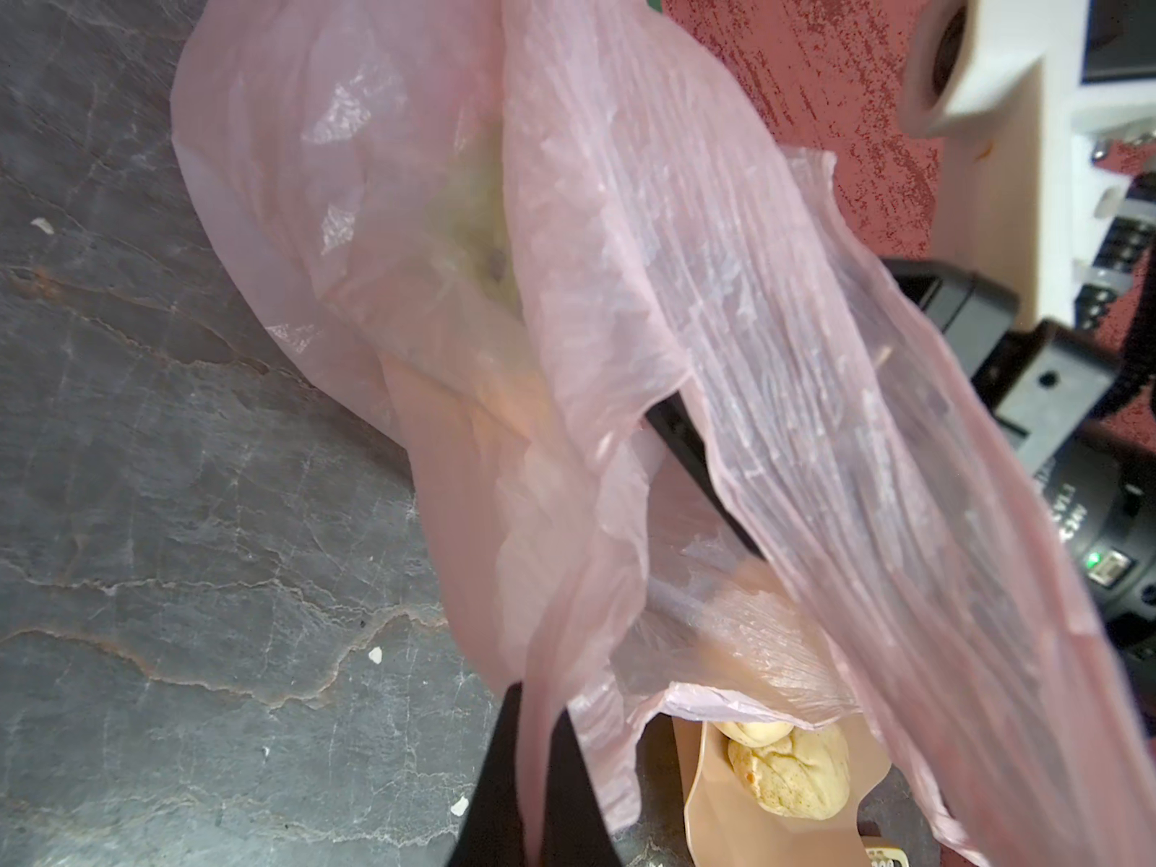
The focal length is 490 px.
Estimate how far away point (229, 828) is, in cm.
17.3
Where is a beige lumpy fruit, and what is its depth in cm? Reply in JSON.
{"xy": [796, 778], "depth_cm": 30.8}
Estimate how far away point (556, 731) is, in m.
0.077
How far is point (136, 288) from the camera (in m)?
0.179
